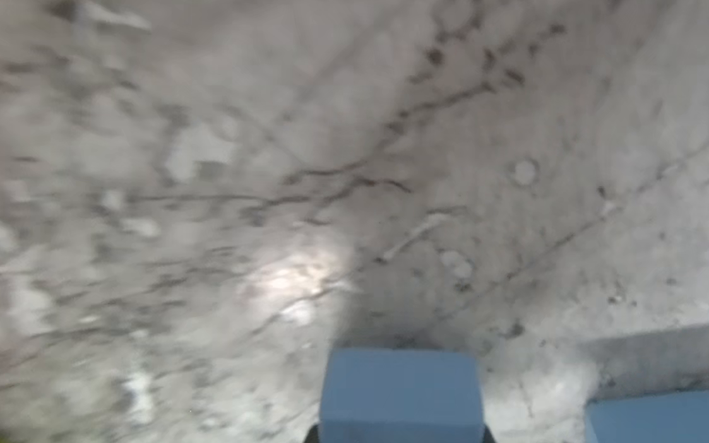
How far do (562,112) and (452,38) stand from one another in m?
0.022

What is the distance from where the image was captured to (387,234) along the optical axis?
0.279ft

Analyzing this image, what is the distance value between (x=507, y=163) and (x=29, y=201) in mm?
96

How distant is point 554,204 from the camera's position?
77mm

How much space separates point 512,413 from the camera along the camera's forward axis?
0.102 meters

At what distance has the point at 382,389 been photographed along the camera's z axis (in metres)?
0.078

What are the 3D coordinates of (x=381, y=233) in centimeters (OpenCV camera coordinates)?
(0.6, 0.2, 8.5)

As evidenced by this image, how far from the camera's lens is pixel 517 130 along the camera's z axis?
0.072 m

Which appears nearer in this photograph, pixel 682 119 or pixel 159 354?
pixel 682 119

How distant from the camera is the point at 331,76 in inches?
2.88

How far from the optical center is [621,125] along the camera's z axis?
0.069 metres

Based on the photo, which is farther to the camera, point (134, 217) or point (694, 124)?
point (134, 217)

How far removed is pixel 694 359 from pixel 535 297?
0.040m

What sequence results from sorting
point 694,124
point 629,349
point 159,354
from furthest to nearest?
point 159,354
point 629,349
point 694,124

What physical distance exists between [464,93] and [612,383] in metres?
0.073

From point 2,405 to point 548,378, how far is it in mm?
143

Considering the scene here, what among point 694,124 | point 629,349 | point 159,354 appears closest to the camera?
point 694,124

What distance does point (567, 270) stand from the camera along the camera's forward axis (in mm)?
82

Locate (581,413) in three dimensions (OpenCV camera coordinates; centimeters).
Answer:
(5.6, 4.4, 9.9)

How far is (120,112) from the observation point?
0.269ft

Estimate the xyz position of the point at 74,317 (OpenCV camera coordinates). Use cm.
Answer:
(-6.5, 2.1, 10.7)

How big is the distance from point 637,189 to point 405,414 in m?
0.057

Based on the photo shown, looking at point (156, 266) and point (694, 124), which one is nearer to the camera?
point (694, 124)
